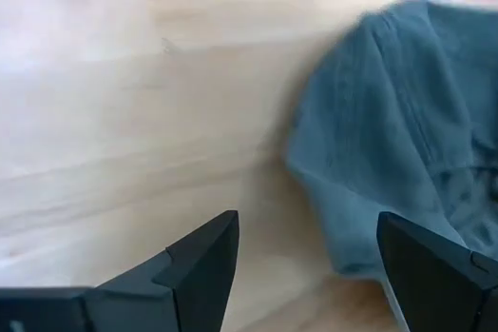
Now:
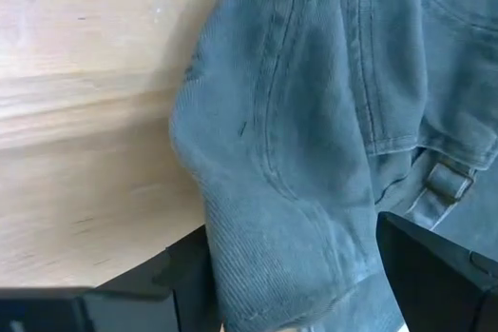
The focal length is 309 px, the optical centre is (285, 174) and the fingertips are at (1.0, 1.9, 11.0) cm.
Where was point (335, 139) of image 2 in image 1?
[398, 162]
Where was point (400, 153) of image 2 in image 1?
[459, 171]
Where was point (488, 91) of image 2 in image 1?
out of view
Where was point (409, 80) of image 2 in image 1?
[451, 112]
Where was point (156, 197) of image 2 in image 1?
[276, 209]
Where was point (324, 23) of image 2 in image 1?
[378, 82]
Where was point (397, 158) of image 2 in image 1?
[459, 176]
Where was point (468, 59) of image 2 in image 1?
out of view
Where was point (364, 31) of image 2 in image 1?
[406, 82]
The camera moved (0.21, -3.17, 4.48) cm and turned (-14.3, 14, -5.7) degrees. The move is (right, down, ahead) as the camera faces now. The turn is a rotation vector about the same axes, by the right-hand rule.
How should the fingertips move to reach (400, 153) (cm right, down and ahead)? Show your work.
Match in image 1: (459, 171)
Lens distortion: small
Without the rotation = (459, 171) rotated by (14.3, -14, 5.7) degrees = (376, 109)
Disparity in y = 109 - 153 = -44 px
Pixels from centre = 109 - 174 = -65 px
Depth = (focal length * move down - pixels from centre * move ahead) / disparity = (309 * (-3.17) - (-65) * 4.48) / (-44) = (-979.53 - (-291.2)) / (-44) = -688.33 / (-44) = 15.6 cm
Right of the camera = (x - centre x) * depth / focal length = (400 - 285) * 15.6 / 309 = 5.8 cm
Down from the camera = (y - centre y) * depth / focal length = (153 - 174) * 15.6 / 309 = -1.1 cm
Offset = (right, down, depth) - fingertips = (5.8, -1.1, 15.6) - (1.0, 1.9, 11.0) = (4.8, -3.0, 4.6) cm
If I closed now, would that point be between the fingertips? no
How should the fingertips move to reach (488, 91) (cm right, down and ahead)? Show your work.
Match in image 1: out of view, so can't triangulate
Depth: about 14.4 cm
Right of the camera = (x - centre x) * depth / focal length = (488 - 285) * 14.4 / 309 = 9.5 cm
Down from the camera = (y - centre y) * depth / focal length = (91 - 174) * 14.4 / 309 = -3.9 cm
Offset = (right, down, depth) - fingertips = (9.5, -3.9, 14.4) - (1.0, 1.9, 11.0) = (8.5, -5.8, 3.4) cm
If I closed now, would that point be between the fingertips? no
